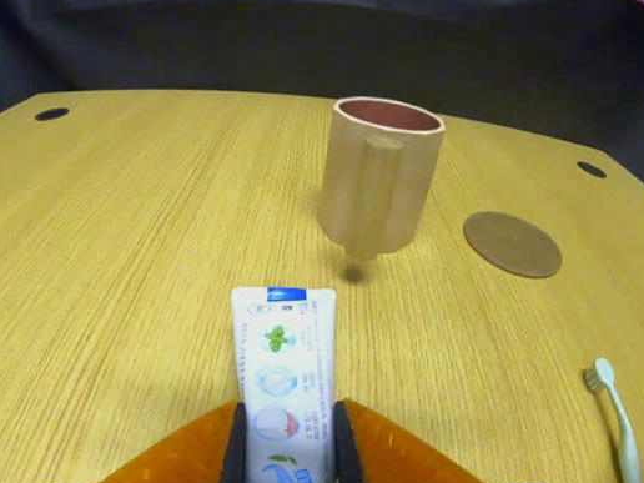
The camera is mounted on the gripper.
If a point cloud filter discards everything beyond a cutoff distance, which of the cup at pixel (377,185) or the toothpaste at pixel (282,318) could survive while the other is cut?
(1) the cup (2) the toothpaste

2

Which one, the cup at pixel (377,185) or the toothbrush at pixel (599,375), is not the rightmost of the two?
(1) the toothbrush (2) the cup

2

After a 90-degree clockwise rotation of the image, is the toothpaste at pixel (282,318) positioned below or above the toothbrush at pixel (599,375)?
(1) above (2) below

1

